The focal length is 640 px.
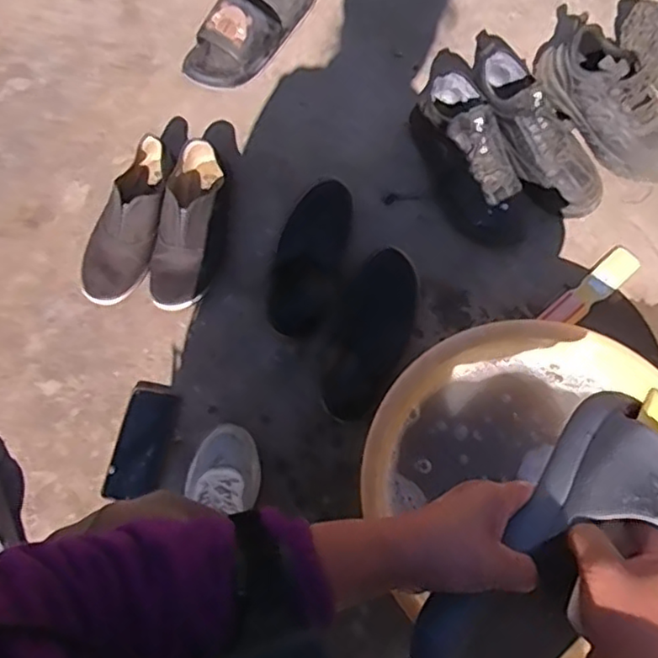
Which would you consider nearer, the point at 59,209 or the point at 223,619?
the point at 223,619

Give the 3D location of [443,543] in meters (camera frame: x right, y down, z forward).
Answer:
(0.072, 0.136, 0.402)

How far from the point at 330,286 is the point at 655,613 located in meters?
0.666

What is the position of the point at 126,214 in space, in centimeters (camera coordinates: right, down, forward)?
(-31.2, -17.6, 98.1)

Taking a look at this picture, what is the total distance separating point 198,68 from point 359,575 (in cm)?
98.5

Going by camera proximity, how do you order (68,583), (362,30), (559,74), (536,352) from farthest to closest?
(362,30) → (559,74) → (536,352) → (68,583)

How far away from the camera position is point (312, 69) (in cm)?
114.5

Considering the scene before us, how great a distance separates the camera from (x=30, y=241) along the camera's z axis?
1.032 m

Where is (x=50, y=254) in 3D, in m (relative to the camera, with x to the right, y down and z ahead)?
(-0.451, -0.121, 1.030)

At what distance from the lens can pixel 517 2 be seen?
1.174m

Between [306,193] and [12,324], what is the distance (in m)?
0.508

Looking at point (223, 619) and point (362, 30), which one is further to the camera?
point (362, 30)

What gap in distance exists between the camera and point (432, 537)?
0.404 meters

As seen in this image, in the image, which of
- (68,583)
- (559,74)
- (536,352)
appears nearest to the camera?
(68,583)

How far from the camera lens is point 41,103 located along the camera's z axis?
114.1 centimetres

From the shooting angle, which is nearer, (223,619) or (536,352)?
(223,619)

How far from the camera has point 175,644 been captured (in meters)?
0.343

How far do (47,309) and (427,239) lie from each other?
2.009 ft

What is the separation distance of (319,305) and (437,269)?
0.626 feet

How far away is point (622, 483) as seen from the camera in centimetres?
43.3

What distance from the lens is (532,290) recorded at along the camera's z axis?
38.62 inches

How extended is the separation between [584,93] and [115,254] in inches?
30.64

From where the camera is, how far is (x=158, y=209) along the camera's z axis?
974mm
